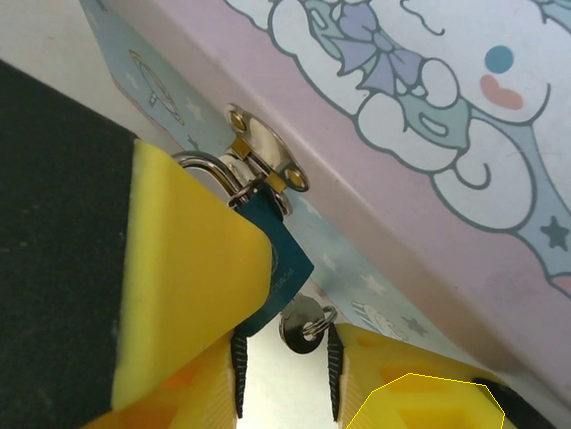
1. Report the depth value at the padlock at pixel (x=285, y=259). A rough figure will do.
84 mm
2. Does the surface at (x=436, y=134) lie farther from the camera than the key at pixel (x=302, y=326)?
No
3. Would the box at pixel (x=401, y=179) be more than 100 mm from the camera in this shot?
No
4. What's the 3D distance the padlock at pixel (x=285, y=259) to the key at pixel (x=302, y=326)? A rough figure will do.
20 mm
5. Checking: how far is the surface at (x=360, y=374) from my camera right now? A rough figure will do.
65 mm
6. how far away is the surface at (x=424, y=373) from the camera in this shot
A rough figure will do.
68 mm
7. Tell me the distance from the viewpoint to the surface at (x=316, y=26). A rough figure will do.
67 mm
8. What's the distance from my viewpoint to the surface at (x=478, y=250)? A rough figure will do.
60 mm
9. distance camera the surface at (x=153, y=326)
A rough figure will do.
45 mm
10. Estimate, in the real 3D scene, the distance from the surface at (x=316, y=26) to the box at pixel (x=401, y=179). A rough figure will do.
34 mm
